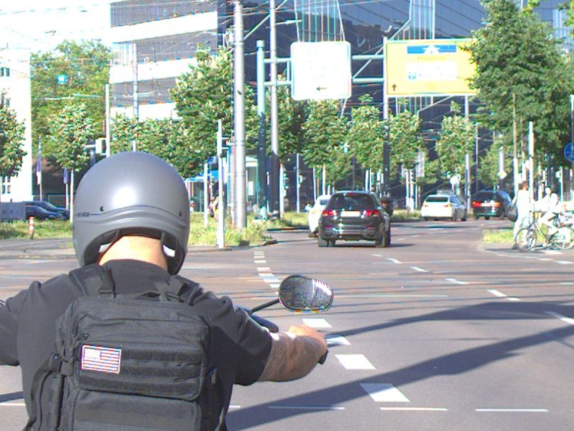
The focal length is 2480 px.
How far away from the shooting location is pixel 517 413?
17216 millimetres

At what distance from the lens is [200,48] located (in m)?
74.2

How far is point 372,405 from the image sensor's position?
689 inches

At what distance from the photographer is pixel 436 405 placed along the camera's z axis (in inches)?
692

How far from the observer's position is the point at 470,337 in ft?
81.4
